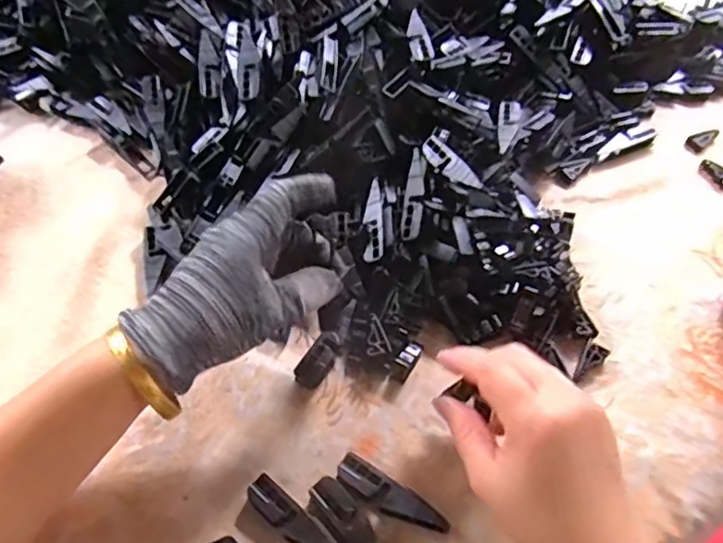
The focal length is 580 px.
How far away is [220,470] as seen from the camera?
33.4cm

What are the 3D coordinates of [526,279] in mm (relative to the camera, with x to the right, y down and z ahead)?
(107, 5, 378)

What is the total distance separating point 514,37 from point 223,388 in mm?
364

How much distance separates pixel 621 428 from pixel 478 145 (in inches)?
8.97

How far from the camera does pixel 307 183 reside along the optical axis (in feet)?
1.101

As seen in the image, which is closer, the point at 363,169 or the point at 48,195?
the point at 363,169

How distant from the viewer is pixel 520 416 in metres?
0.272

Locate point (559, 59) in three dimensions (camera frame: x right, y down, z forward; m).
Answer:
(0.167, -0.179, 0.489)

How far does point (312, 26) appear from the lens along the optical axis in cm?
46.7

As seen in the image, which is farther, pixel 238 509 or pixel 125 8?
pixel 125 8

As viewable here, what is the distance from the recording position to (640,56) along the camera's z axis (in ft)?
1.684

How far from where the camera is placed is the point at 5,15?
1.798 ft

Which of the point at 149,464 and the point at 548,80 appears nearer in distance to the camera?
the point at 149,464

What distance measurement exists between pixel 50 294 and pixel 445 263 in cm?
27.0

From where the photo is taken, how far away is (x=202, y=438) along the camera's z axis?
13.55 inches

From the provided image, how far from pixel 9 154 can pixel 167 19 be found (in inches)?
6.79

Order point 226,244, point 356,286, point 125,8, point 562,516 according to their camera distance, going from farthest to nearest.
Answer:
point 125,8, point 356,286, point 226,244, point 562,516

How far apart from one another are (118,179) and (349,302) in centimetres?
22.6

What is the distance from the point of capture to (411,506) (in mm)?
308

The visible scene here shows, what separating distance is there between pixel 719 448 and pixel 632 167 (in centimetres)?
23.3

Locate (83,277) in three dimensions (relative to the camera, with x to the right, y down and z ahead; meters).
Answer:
(-0.194, 0.004, 0.405)

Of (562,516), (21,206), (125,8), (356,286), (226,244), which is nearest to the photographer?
(562,516)

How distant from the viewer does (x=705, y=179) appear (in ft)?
1.524
